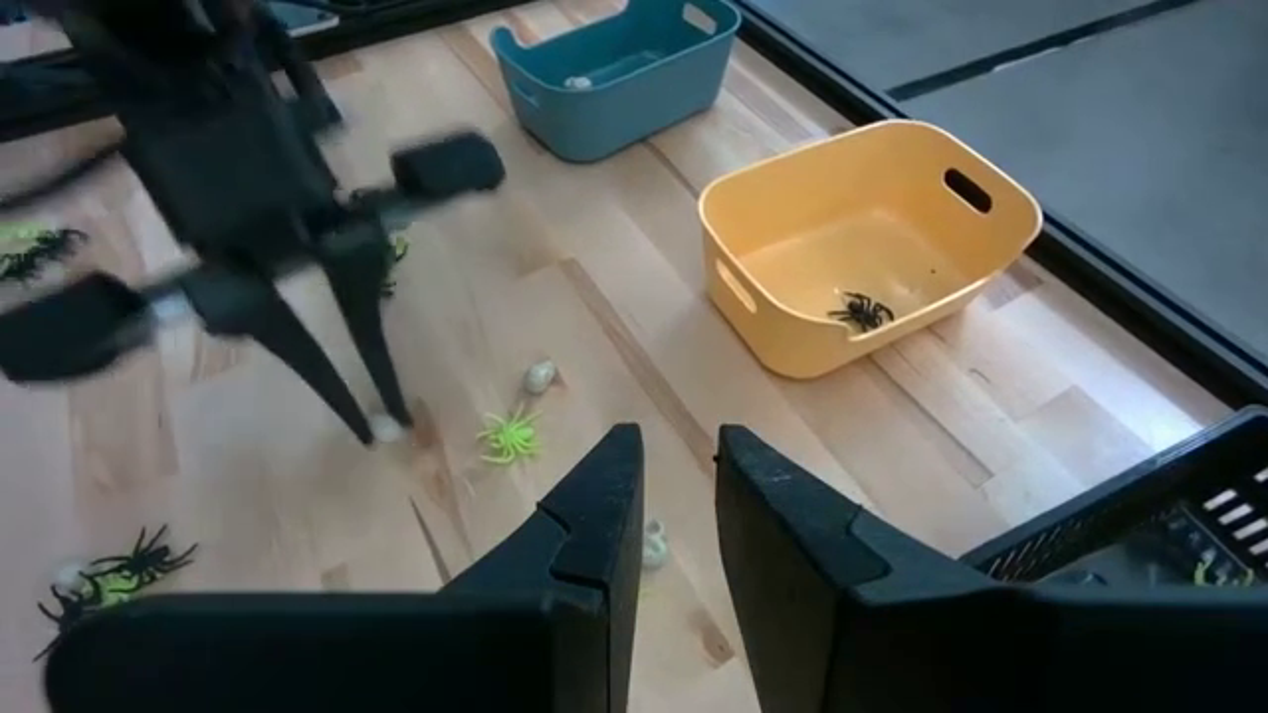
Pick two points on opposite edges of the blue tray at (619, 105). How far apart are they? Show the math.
Actual size ≈ 14.4 cm
Opposite edges: (513, 101), (728, 56)
Apparent size = √((728 - 513)² + (101 - 56)²) = 220 px
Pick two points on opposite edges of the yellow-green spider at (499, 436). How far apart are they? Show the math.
Actual size ≈ 2.6 cm
Opposite edges: (480, 436), (535, 436)
Apparent size = 535 - 480 = 55 px
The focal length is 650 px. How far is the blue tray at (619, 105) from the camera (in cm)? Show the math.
Distance from the camera = focal length · actual size / apparent size = 650 · 14.4 / 220 = 42.5 cm
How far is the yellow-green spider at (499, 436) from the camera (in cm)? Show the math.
Distance from the camera = focal length · actual size / apparent size = 650 · 2.6 / 55 = 30.7 cm
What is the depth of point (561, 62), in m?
0.457
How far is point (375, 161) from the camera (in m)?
0.426
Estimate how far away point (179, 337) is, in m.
0.338
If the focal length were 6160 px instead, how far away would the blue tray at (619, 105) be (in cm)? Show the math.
Distance from the camera = focal length · actual size / apparent size = 6160 · 14.4 / 220 = 403.2 cm
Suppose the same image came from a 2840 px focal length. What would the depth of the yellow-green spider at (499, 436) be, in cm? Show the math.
Distance from the camera = focal length · actual size / apparent size = 2840 · 2.6 / 55 = 134.3 cm
